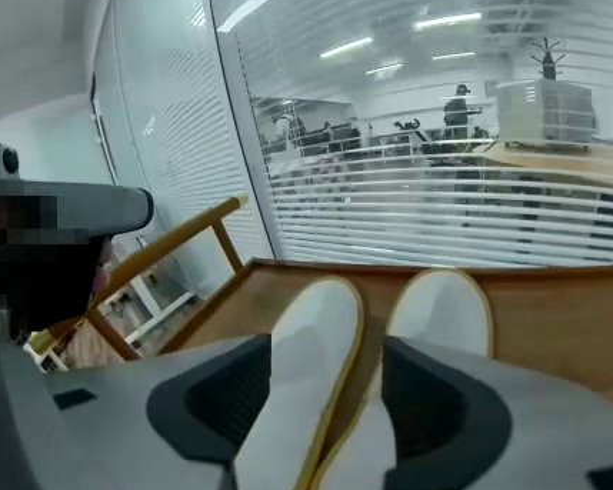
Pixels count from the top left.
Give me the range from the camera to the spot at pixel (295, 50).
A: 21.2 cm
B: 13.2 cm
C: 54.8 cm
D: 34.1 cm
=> D
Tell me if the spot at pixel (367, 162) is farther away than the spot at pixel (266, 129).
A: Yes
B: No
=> B
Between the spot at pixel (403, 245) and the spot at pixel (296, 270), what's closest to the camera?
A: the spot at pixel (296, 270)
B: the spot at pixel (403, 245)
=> A
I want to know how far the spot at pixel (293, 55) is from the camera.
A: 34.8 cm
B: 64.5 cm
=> A
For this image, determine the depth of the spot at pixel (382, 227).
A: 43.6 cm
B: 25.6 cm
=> A
